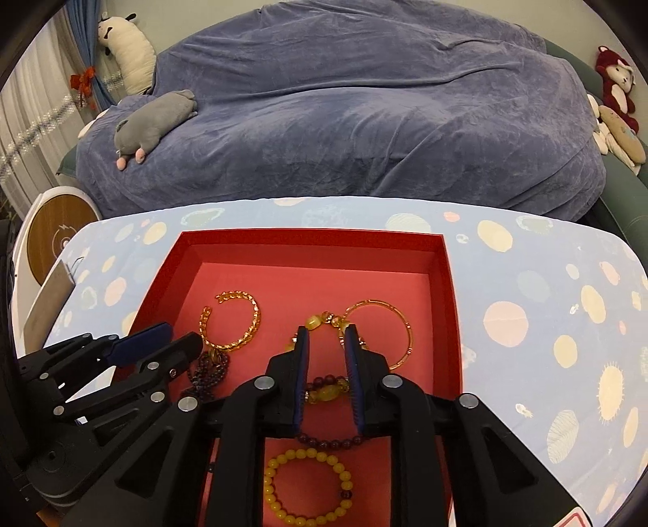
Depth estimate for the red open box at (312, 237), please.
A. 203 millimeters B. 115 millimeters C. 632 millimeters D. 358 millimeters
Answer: A
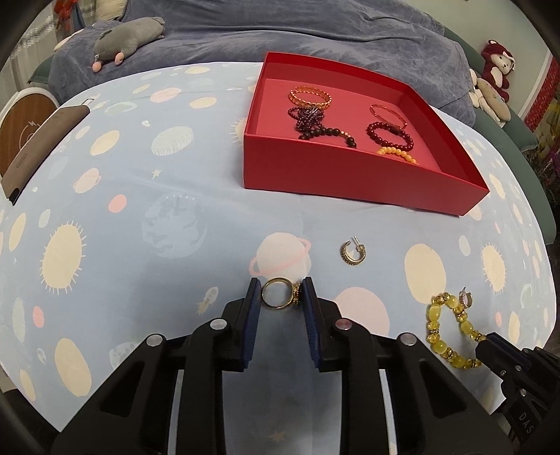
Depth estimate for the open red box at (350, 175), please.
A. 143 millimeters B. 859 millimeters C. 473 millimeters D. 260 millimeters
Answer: A
